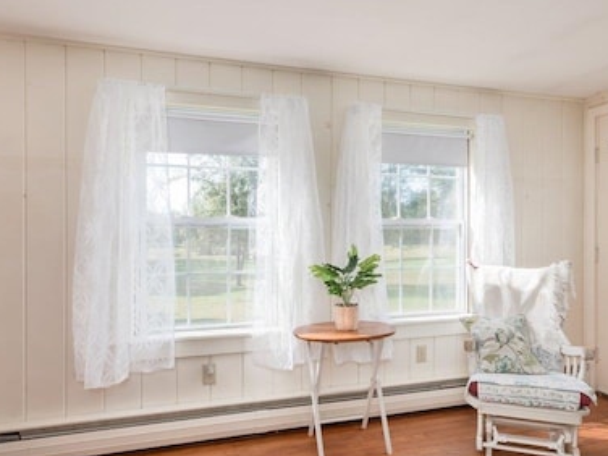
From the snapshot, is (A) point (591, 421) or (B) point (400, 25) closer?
(B) point (400, 25)

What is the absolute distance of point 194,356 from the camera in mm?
3081

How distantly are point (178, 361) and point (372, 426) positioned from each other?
136 centimetres

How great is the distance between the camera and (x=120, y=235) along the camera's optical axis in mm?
2872

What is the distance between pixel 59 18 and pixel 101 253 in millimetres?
1217

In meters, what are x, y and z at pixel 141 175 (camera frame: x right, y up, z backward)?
(-0.92, 0.29, -2.91)

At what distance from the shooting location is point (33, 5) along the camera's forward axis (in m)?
2.49

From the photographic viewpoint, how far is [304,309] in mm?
3138

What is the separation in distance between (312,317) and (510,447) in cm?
141

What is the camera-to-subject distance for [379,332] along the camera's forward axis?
9.38 feet

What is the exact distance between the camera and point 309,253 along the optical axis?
3149 mm

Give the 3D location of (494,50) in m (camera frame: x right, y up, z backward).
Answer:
(1.15, 1.06, -2.92)

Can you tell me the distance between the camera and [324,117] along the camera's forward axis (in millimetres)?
3326

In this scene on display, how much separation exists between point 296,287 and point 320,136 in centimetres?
102

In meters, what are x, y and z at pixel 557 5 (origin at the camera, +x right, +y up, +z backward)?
(1.23, 1.07, -2.33)

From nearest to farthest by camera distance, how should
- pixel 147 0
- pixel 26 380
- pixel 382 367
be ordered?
pixel 147 0 < pixel 26 380 < pixel 382 367

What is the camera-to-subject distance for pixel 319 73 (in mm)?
3330

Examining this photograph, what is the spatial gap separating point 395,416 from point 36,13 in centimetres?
320

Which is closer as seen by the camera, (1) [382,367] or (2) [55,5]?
(2) [55,5]

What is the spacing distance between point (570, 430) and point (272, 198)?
218 centimetres

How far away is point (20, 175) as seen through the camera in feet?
9.44

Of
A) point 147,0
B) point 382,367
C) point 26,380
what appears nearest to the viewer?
point 147,0
